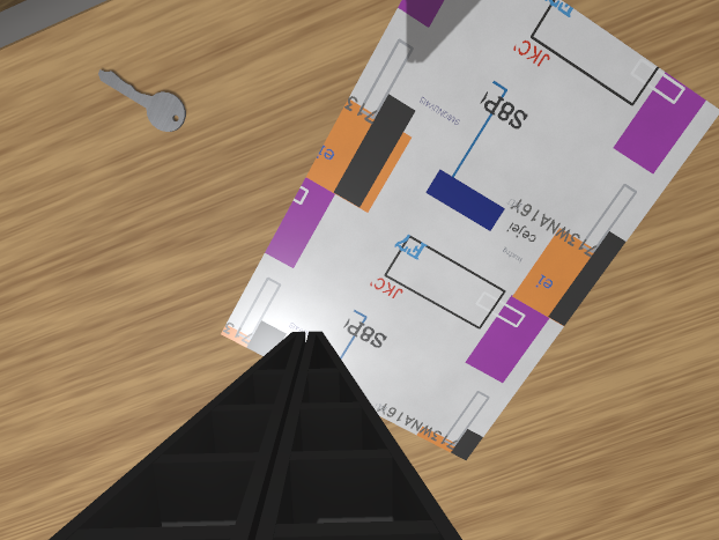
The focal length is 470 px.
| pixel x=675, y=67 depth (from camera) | 11.7in |
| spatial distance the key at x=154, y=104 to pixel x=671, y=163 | 13.2in |
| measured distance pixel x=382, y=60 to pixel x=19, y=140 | 9.3in |
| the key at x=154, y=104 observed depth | 11.6in |
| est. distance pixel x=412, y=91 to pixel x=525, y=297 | 6.3in |
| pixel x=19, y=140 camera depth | 11.9in |
